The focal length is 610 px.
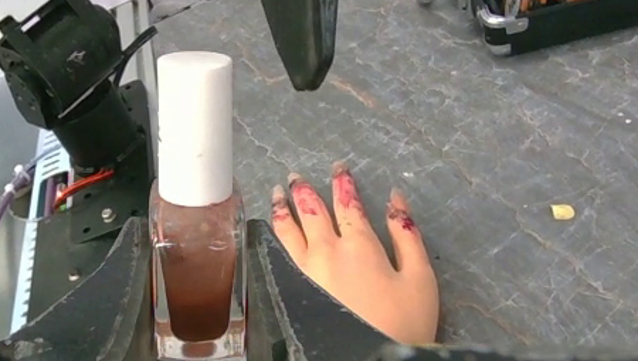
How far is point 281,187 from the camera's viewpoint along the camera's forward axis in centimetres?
43.4

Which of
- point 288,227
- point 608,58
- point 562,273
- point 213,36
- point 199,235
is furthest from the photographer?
point 213,36

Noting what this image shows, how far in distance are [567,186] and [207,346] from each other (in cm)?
30.2

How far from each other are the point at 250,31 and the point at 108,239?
0.889 feet

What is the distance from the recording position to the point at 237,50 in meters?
0.589

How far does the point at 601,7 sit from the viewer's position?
1.472 ft

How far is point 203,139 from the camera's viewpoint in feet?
0.402

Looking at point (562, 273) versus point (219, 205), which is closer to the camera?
point (219, 205)

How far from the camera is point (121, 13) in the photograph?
2.385 feet

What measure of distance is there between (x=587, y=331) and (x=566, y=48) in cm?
22.7

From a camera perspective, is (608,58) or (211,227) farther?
(608,58)

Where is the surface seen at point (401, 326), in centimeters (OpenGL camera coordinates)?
(3.8, -7.0, -30.6)

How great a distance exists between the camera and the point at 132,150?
0.494 m

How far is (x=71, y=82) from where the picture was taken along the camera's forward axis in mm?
412

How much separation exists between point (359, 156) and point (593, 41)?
182 millimetres

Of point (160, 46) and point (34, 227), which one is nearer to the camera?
point (34, 227)

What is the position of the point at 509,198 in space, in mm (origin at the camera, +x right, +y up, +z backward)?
(110, -10, -385)

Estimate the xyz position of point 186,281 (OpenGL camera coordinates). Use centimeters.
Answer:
(-2.7, -2.1, -12.4)

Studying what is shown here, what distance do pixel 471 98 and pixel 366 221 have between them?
144 millimetres

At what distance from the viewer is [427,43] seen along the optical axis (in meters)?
0.515

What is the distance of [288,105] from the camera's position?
50.7 cm

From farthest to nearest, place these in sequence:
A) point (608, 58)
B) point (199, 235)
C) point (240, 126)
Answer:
point (240, 126) > point (608, 58) > point (199, 235)

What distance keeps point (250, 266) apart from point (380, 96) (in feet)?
1.241
